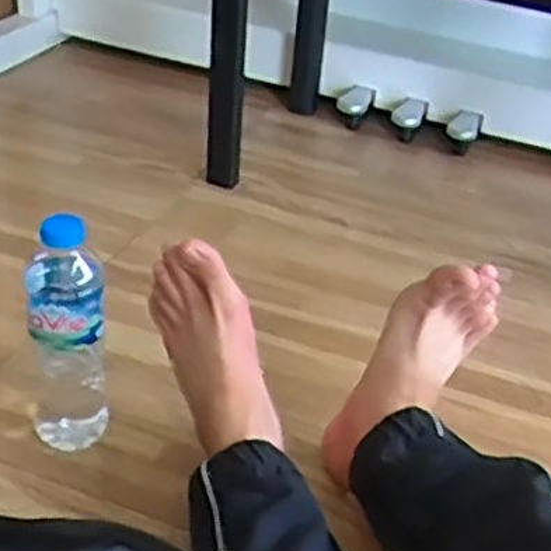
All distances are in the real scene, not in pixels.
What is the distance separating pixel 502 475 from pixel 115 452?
1.157 ft

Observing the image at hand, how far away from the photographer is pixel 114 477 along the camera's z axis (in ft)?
2.562

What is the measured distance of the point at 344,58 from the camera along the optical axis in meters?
1.366

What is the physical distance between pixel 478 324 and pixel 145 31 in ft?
3.079

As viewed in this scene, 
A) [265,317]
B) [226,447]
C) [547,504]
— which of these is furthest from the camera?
[265,317]

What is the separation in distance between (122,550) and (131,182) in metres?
0.743

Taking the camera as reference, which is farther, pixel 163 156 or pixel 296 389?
pixel 163 156

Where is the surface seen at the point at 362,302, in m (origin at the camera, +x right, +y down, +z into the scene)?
(0.098, 0.030, 1.016)

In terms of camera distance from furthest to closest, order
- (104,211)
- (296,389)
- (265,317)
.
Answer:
(104,211)
(265,317)
(296,389)

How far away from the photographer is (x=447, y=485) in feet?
2.073

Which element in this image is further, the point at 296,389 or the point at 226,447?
the point at 296,389

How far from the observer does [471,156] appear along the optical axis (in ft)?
4.263

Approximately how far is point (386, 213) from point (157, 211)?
0.955ft

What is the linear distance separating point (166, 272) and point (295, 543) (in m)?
0.247

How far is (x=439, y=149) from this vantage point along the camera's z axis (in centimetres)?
133.0

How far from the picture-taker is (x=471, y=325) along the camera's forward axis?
2.457ft

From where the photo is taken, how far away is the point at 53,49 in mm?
1494

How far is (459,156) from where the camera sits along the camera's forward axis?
130.4 cm

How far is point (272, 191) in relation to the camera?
3.970 ft

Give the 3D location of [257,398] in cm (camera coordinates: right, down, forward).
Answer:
(-1.4, 9.8, 72.2)

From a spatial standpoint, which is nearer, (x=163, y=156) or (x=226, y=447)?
(x=226, y=447)

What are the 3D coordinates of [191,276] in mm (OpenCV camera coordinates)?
(-67, 1, 731)

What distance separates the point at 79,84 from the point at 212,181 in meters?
0.352
